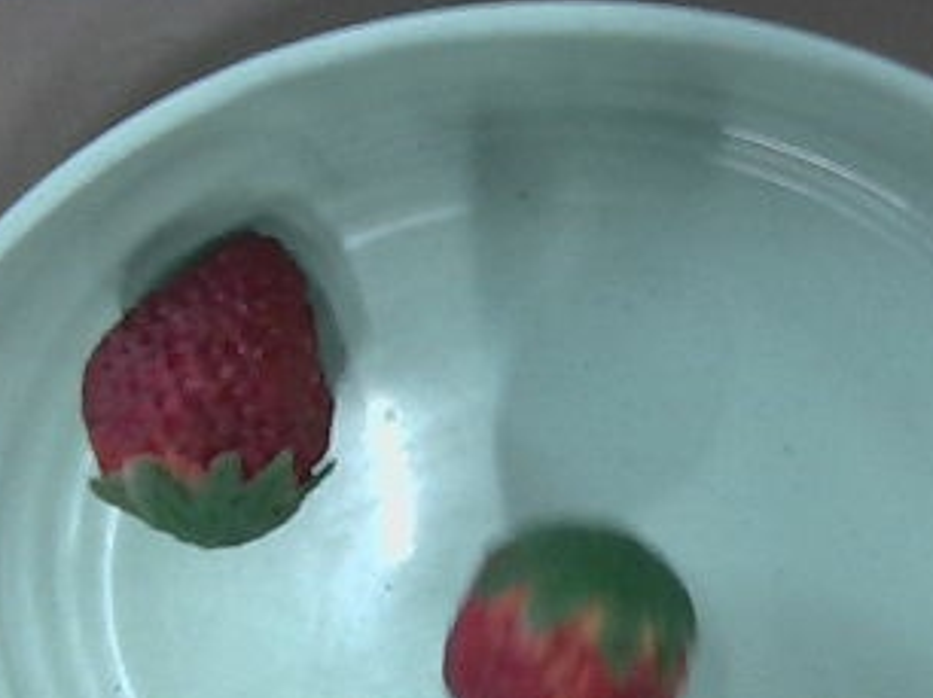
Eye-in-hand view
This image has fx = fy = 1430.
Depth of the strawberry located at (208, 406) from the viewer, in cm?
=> The camera is 16.6 centimeters from the strawberry located at (208, 406).
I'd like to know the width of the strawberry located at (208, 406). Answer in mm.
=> Around 29 millimeters, I'd say.
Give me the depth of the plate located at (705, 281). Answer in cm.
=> Maybe 18.4 centimeters.
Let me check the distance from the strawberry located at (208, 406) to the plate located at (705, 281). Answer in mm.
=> 65 millimeters or so.
